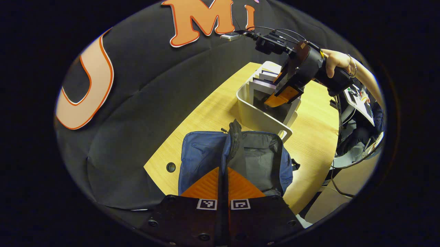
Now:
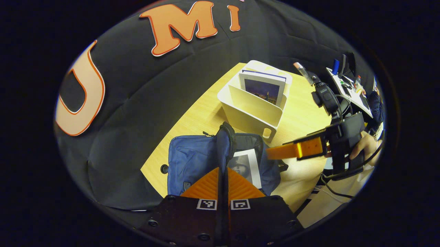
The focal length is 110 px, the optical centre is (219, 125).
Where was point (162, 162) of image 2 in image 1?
[169, 160]
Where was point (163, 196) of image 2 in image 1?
[165, 195]
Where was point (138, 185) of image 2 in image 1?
[140, 183]
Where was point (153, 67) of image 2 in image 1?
[169, 58]
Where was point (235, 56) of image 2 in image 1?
[247, 55]
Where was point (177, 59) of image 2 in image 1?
[193, 53]
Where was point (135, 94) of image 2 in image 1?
[146, 86]
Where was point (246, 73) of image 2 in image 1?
[265, 73]
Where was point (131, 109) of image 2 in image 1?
[140, 102]
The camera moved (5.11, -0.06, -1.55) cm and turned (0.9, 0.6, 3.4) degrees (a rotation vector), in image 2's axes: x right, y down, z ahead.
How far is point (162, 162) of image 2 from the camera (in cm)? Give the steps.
In image 1: (169, 160)
Lens distortion: too large to triangulate
Estimated depth ≈ 47.5 cm
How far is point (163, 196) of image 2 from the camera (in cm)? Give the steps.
In image 1: (165, 195)
Lens distortion: too large to triangulate
Estimated depth ≈ 37.3 cm
